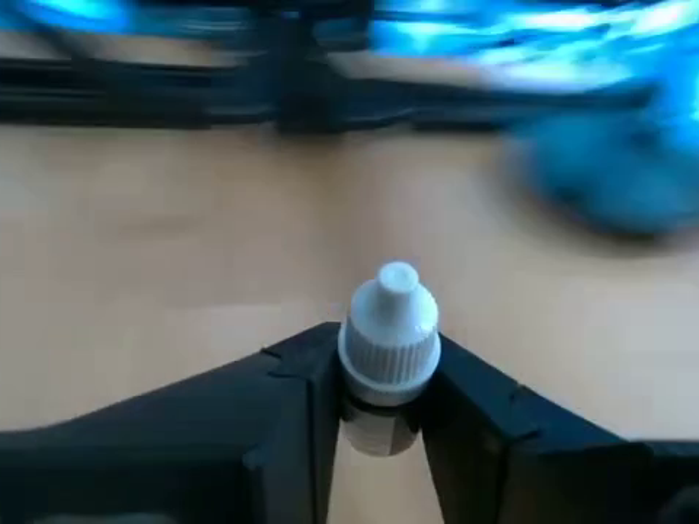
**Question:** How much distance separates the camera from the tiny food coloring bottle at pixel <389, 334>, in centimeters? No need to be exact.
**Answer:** 8 cm

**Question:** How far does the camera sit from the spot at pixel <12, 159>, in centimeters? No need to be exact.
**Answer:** 30 cm

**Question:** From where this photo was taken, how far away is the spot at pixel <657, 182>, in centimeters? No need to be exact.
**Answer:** 31 cm

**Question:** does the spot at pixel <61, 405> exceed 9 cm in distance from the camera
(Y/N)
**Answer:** Y

